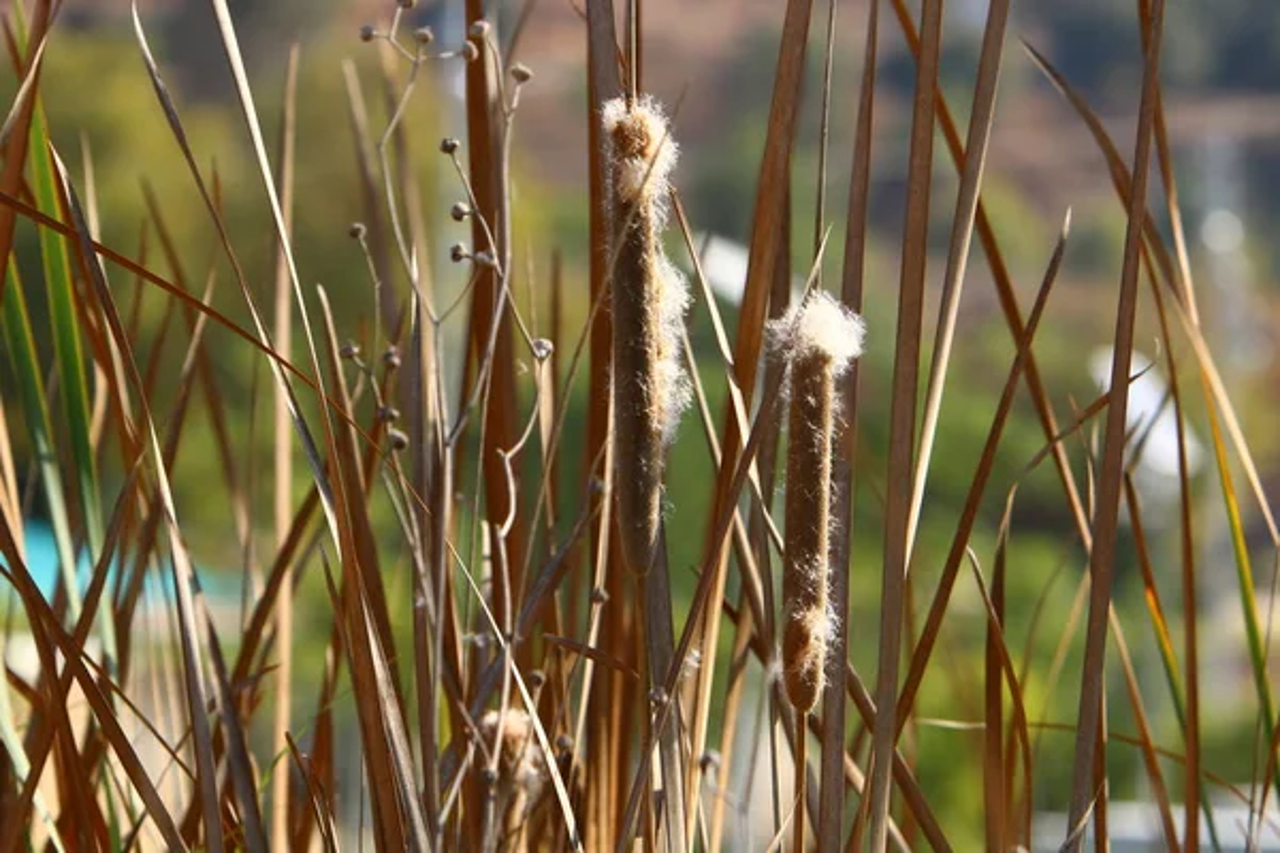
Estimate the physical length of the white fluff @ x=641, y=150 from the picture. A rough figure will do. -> Measured end to end, the white fluff @ x=641, y=150 is approximately 2 in.
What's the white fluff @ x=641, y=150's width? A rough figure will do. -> A grasp on the white fluff @ x=641, y=150 requires a jaw opening of about 1 in.
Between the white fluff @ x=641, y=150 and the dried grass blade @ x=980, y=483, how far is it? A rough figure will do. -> The white fluff @ x=641, y=150 lies at a distance from the dried grass blade @ x=980, y=483 of about 7 in.
